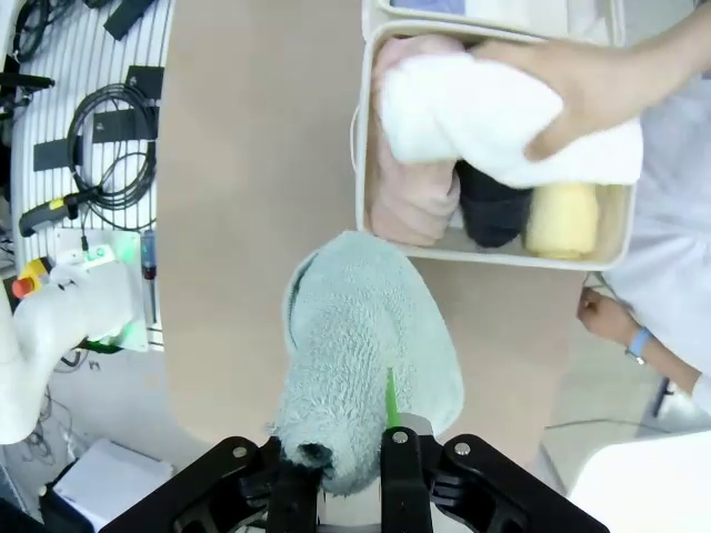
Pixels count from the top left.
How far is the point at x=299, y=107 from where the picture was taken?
Maybe 0.469 metres.
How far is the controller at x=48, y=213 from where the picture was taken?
Maybe 0.636 metres.
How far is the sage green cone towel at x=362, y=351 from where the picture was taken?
Maybe 0.124 metres.
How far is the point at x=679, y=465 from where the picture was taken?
Maybe 0.569 metres.
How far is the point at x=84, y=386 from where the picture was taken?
Maybe 1.677 metres.
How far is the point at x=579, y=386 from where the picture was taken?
Maybe 1.449 metres.
